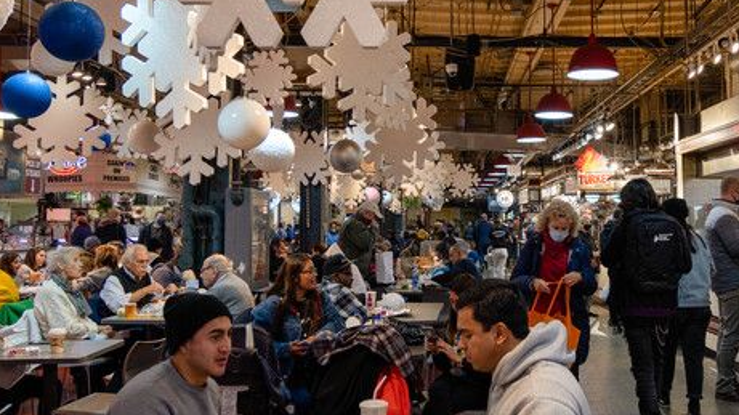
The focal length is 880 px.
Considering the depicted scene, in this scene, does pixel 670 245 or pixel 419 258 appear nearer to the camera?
pixel 670 245

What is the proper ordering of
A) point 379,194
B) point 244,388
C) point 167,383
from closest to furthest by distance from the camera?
point 167,383 → point 244,388 → point 379,194

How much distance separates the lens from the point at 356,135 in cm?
1027

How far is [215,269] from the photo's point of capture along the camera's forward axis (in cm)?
870

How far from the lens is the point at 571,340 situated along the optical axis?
7210 millimetres

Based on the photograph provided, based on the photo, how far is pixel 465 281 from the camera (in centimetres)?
754

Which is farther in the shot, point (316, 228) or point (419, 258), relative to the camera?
point (316, 228)

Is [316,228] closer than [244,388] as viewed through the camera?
No

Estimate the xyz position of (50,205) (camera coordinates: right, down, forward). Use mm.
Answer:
(-8498, -97, 25157)

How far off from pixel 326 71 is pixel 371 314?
2.41 meters

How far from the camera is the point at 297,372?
5325mm

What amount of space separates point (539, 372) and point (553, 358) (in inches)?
4.0

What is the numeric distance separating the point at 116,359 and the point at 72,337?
0.50 meters

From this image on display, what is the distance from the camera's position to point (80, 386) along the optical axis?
7.51 m

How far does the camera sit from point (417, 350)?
655 centimetres

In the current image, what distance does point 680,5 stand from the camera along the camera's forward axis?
41.0 feet

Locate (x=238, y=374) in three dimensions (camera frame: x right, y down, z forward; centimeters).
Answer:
(-66, 86, 478)

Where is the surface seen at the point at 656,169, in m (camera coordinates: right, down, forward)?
(6.05, -0.81, 17.89)

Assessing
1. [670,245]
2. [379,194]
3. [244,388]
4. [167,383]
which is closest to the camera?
[167,383]

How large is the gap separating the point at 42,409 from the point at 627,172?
14750 millimetres

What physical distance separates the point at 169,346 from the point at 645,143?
19665 mm

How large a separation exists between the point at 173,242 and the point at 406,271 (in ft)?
22.0

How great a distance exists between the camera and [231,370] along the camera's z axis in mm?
4785
